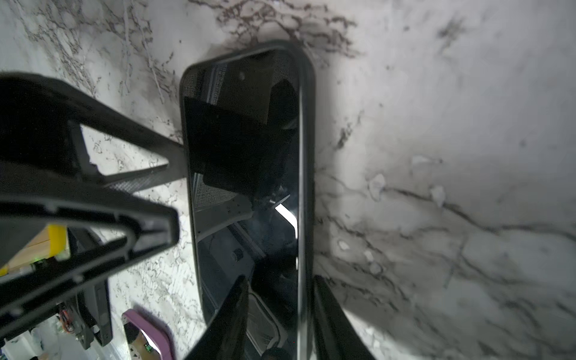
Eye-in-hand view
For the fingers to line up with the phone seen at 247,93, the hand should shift 12 mm left.
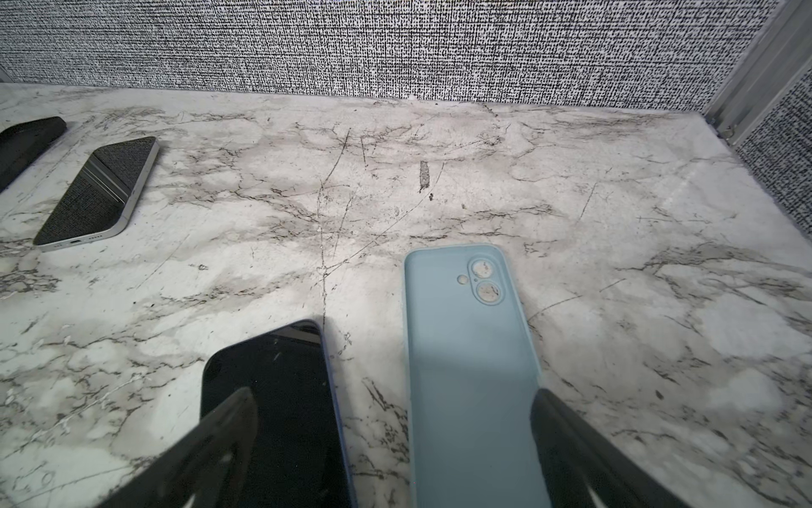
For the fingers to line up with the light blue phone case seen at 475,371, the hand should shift 49 mm right.
